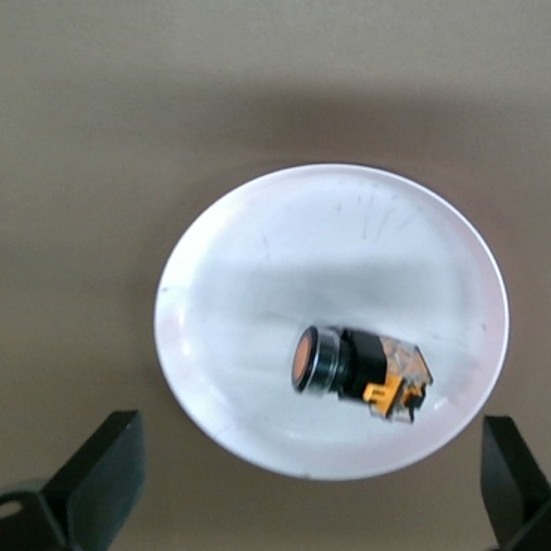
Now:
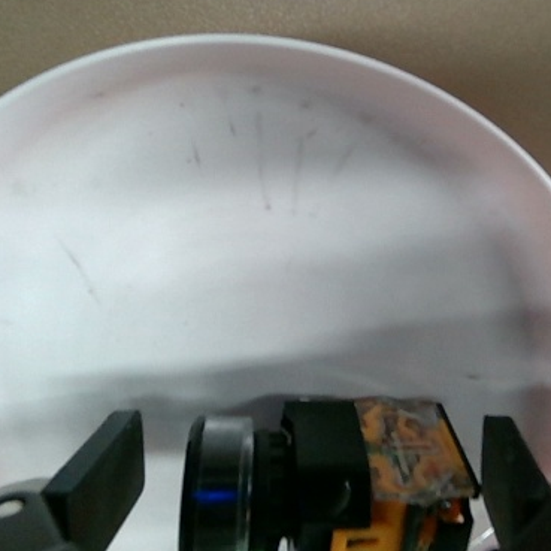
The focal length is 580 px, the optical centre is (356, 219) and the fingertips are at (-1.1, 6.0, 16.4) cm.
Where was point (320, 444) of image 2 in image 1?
[366, 348]
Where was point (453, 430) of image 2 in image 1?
[422, 357]
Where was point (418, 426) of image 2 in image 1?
[406, 352]
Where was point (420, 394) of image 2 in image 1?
[408, 339]
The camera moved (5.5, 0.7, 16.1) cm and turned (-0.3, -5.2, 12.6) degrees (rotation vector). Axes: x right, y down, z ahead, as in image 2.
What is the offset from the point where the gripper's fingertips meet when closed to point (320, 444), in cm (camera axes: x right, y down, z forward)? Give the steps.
Match in image 1: (366, 348)
Lens distortion: small
Corrected for the turn = (366, 348) rotated by (0.3, 5.2, -12.6) degrees = (446, 335)
Disparity in x = 446 - 320 = 126 px
Pixels from centre = 446 - 356 = 90 px
Depth = (focal length × move right - pixels from centre × move ahead) / disparity = (580 × 5.5 - 90 × 16.1) / 126 = (3190 - 1449) / 126 = 1741 / 126 = 13.8 cm
Right of the camera = (x - centre x) × depth / focal length = (320 - 356) × 13.8 / 580 = -0.9 cm
Down from the camera = (y - centre y) × depth / focal length = (444 - 219) × 13.8 / 580 = 5.4 cm
From the fingertips = (right, down, depth) - fingertips = (-0.9, 5.4, 13.8) - (-1.1, 6.0, 16.4) = (0.2, -0.6, -2.6) cm
Between the fingers? yes
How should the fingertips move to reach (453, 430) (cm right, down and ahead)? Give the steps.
Match in image 1: (422, 357)
Lens distortion: small
Corrected for the turn = (422, 357) rotated by (0.3, 5.2, -12.6) degrees = (504, 332)
Disparity in y = 332 - 430 = -98 px
Pixels from centre = 332 - 219 = 113 px
Depth = (focal length × move down - pixels from centre × move ahead) / disparity = (580 × 0.7 - 113 × 16.1) / (-98) = (406 - 1819.3) / (-98) = -1413.3 / (-98) = 14.4 cm
Right of the camera = (x - centre x) × depth / focal length = (453 - 356) × 14.4 / 580 = 2.4 cm
Down from the camera = (y - centre y) × depth / focal length = (430 - 219) × 14.4 / 580 = 5.2 cm
From the fingertips = (right, down, depth) - fingertips = (2.4, 5.2, 14.4) - (-1.1, 6.0, 16.4) = (3.5, -0.8, -2.0) cm
Between the fingers? maybe
